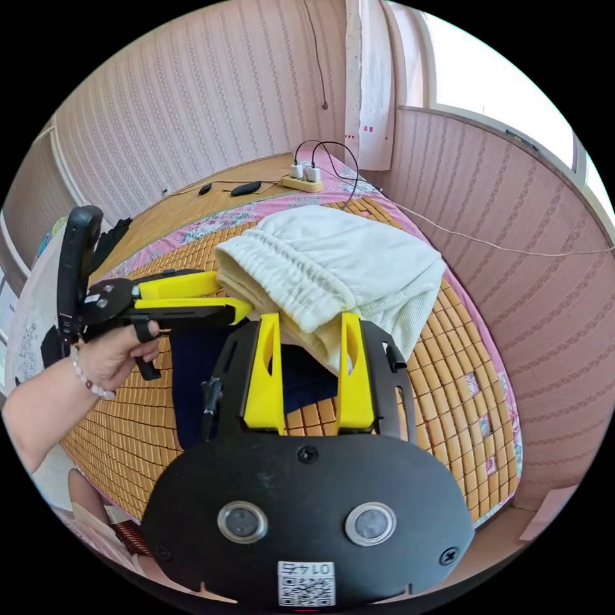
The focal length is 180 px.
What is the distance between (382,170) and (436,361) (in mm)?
1415

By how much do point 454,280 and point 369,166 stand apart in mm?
1267

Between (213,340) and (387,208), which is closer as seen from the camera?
(213,340)

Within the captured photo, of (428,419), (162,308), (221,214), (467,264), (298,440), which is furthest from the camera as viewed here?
(467,264)

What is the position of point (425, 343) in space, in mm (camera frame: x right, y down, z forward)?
(174, 44, 236)

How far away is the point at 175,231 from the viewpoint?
56.1cm

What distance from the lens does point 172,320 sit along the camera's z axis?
0.122 meters

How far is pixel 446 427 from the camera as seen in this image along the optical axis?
169 millimetres

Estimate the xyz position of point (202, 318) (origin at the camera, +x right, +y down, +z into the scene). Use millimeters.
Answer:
(-88, 4, 132)

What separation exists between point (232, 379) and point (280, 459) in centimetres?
4.1

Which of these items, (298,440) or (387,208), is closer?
(298,440)

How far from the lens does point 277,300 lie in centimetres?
13.0

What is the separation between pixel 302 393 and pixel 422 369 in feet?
0.559

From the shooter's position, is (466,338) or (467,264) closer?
(466,338)

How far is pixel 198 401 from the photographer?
0.206 metres

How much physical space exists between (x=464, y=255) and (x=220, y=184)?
52.53 inches

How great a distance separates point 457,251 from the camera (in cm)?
70.4

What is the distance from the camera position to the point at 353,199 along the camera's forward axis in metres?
0.471

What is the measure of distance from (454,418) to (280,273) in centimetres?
28.5

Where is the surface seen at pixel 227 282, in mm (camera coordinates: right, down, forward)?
(-82, -31, 168)

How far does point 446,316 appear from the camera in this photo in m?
0.250

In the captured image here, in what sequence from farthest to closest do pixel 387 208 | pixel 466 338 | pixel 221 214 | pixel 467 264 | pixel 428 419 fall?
pixel 467 264
pixel 221 214
pixel 387 208
pixel 466 338
pixel 428 419

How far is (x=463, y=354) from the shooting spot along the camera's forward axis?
0.213m
